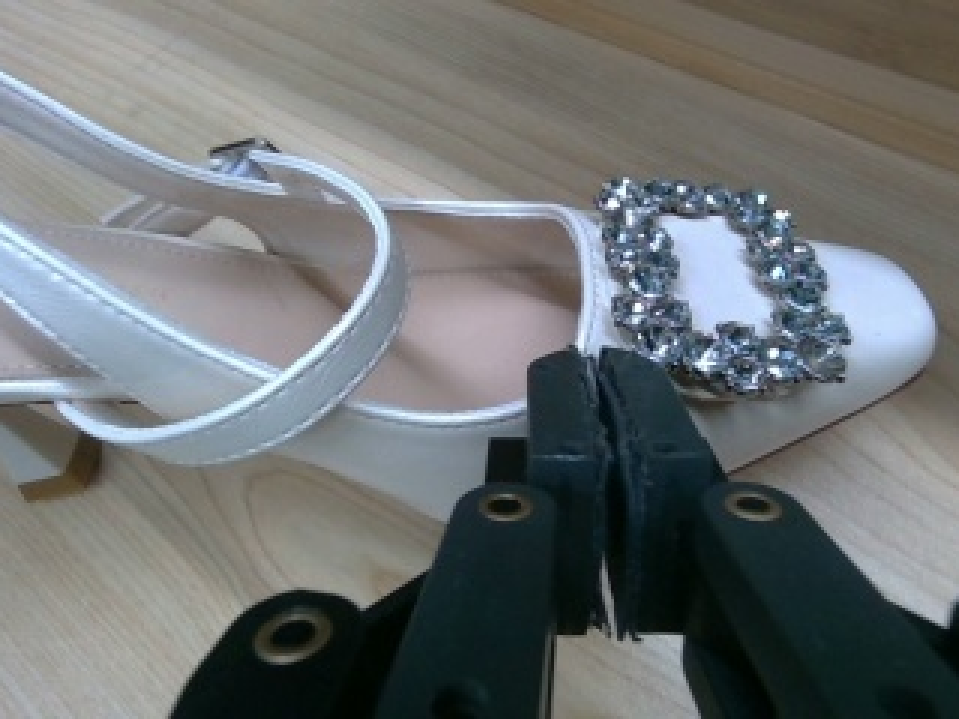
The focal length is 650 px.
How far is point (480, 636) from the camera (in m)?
0.05
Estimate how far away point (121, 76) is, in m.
0.25
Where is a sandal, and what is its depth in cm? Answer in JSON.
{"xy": [142, 325], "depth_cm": 8.0}
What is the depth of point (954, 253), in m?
0.18
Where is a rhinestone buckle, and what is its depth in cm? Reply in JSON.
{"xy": [729, 363], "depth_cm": 10.1}
